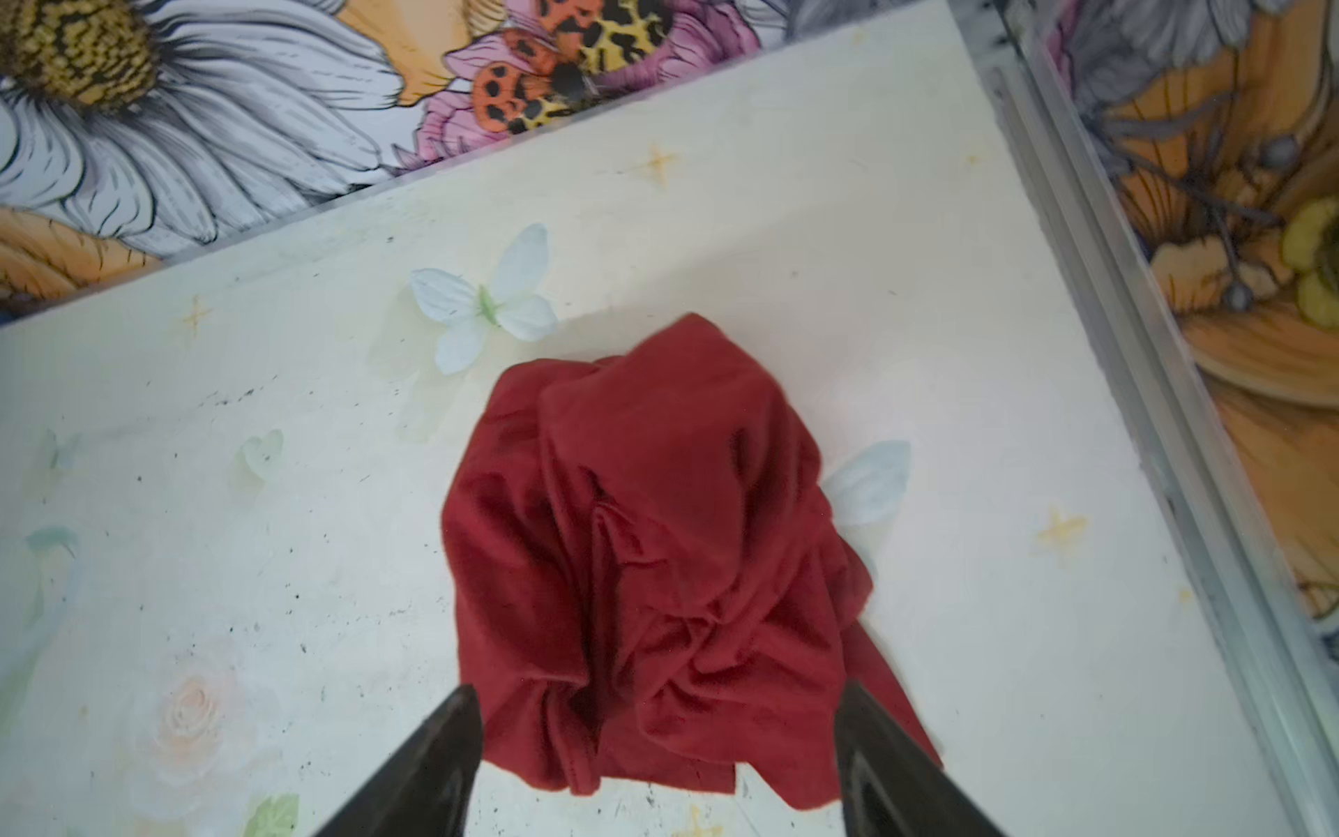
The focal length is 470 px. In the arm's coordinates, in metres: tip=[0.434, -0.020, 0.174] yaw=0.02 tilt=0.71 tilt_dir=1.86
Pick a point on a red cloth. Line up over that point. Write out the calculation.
Red cloth: pixel (662, 585)
Spot straight below the gripper: (709, 622)
Gap right in the picture ≈ -0.022 m
Gap up in the picture ≈ 0.013 m
Picture right, in the arm's axes = (cos(yaw), sin(yaw)) = (cos(0.02), sin(0.02)) = (1.000, 0.020)
Picture up, in the arm's axes = (-sin(yaw), cos(yaw)) = (-0.020, 1.000)
Move = gap right · picture right + gap up · picture up = -0.022 · (1.000, 0.020) + 0.013 · (-0.020, 1.000) = (-0.022, 0.013) m
Target = tip + move = (0.434, -0.020) + (-0.022, 0.013) = (0.412, -0.007) m
Distance to move = √((-0.022)² + 0.013²) = 0.026 m
Lined up before moving (within 0.02 m)? 0.026 ≥ 0.02, so no
